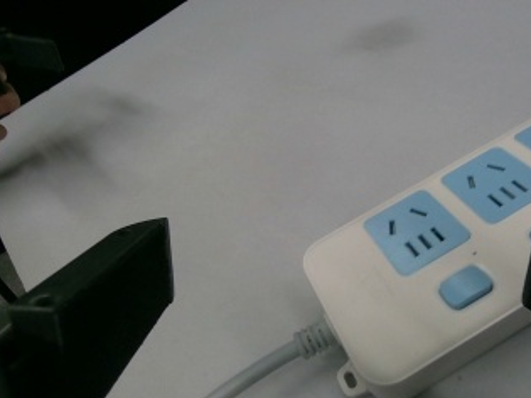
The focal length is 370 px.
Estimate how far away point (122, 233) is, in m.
0.085
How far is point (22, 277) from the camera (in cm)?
26.9
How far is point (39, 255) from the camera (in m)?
0.281
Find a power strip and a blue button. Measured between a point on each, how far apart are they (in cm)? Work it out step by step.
Power strip: at (415, 272), depth ≈ 14.6 cm
Blue button: at (467, 285), depth ≈ 13.5 cm
Gap across the image ≈ 1.7 cm
Depth gap = 14.6 − 13.5 = 1.1 cm
Total distance = √(gap across the image² + depth gap²) = √(1.7² + 1.1²) = 2.0 cm
